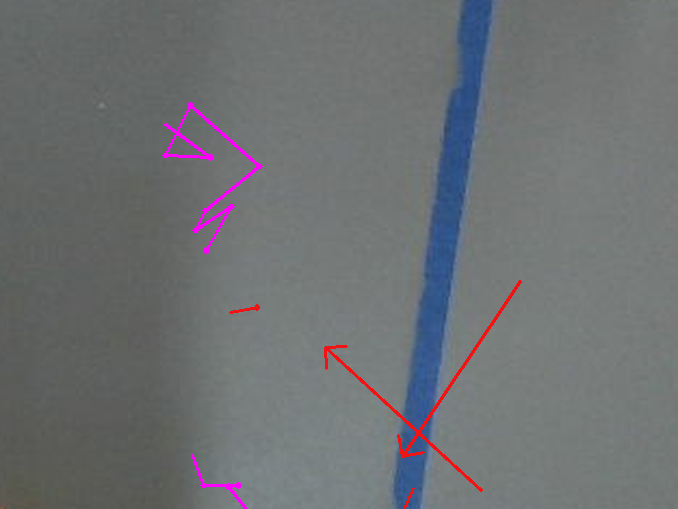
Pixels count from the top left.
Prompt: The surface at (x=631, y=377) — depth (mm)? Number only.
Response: 342

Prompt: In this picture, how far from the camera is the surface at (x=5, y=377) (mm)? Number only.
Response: 333

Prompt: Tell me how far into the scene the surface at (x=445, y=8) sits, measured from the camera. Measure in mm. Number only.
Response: 323

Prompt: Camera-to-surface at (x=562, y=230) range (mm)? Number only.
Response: 335

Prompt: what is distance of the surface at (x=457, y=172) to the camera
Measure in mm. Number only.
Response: 330

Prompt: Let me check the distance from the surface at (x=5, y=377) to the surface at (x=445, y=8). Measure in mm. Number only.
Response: 191

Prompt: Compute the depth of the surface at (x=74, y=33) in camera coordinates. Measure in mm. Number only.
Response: 319

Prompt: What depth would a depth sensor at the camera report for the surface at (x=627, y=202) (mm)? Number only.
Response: 334

